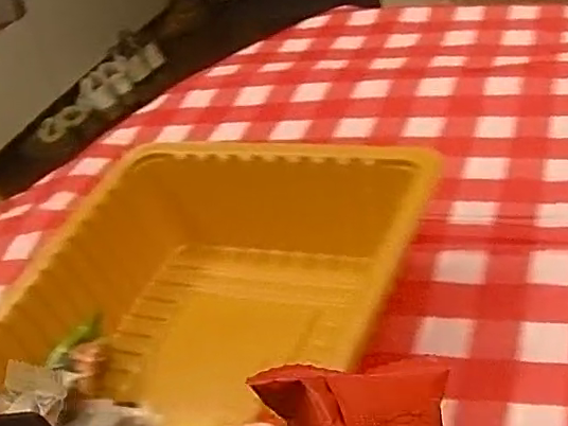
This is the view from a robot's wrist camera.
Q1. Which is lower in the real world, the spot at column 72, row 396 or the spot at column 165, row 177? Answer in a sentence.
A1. The spot at column 72, row 396 is lower.

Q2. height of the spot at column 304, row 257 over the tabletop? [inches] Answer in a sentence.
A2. It's 0.0 inches up.

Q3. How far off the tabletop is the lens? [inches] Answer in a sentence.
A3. The camera is at 11.9 inches.

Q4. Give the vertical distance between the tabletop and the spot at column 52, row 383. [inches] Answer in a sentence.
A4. It's 1.3 inches up.

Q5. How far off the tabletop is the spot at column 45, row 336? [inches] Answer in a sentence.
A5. It's 1.4 inches up.

